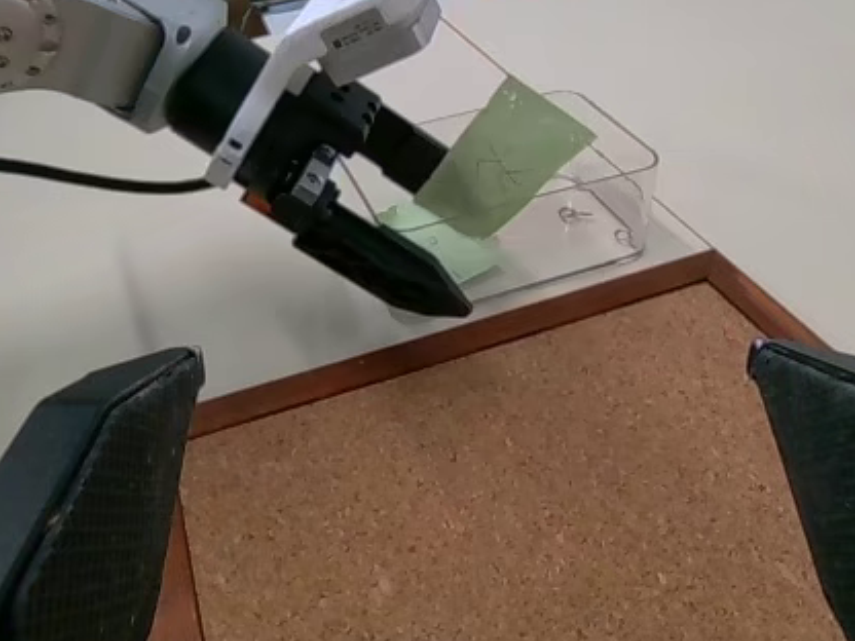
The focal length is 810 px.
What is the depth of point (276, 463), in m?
0.320
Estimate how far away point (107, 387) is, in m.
0.082
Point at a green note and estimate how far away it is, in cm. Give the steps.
Position in the image: (523, 138)
Endpoints: (463, 135), (537, 194)
Span in pixels = √((537 - 463)² + (194 - 135)²) = 95 px
Physical span ≈ 4.2 cm
Distance from the camera = focal length × physical span / span in pixels = 810 × 4.2 / 95 = 35.8 cm
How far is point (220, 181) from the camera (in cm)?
30.2
